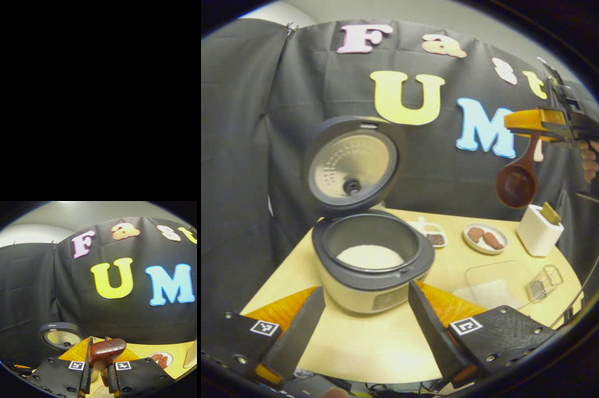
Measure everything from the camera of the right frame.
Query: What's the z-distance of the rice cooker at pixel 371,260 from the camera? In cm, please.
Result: 42.9
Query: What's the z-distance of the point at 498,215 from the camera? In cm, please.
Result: 98.1
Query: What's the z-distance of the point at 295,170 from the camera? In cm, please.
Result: 78.6
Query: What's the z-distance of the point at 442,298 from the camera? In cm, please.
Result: 10.8
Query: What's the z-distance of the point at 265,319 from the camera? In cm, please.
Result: 5.7
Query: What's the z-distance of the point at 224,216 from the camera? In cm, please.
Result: 45.3
